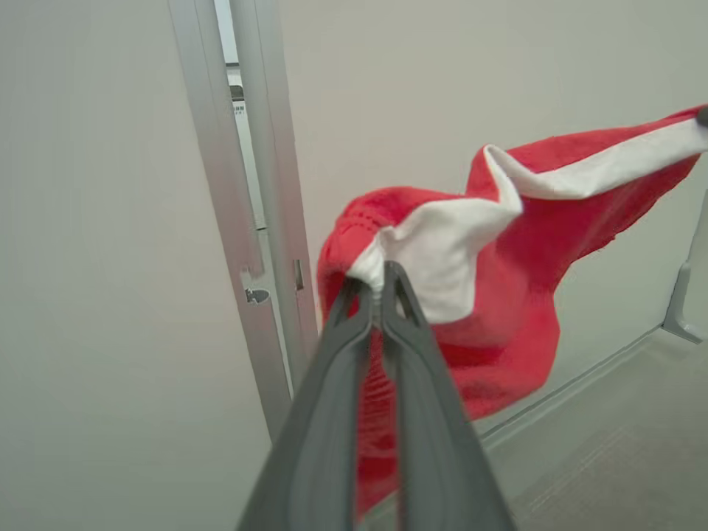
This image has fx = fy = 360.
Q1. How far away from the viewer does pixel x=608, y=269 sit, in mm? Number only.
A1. 579

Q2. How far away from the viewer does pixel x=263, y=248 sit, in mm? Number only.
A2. 340

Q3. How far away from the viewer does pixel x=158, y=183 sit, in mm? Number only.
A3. 287

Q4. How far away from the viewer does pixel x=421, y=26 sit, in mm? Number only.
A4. 331

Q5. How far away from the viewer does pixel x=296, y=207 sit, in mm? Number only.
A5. 340

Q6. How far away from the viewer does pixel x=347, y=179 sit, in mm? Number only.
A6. 350

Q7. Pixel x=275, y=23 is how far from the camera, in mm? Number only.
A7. 285

